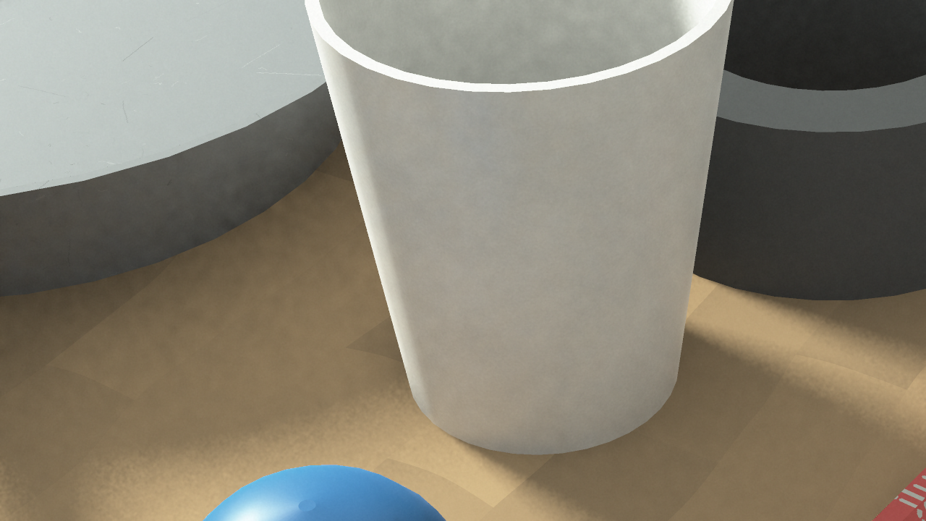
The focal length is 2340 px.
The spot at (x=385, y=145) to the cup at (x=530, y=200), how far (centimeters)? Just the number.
3.2
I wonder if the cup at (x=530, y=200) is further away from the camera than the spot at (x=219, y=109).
No
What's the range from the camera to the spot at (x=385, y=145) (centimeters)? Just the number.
47.8
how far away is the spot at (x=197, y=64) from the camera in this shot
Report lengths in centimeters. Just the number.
66.9
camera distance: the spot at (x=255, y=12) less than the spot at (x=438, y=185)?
No
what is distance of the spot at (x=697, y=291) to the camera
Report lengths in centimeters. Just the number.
57.1
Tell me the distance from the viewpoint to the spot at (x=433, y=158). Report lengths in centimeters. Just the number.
47.1
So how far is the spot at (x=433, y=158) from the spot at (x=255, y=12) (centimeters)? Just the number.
23.3
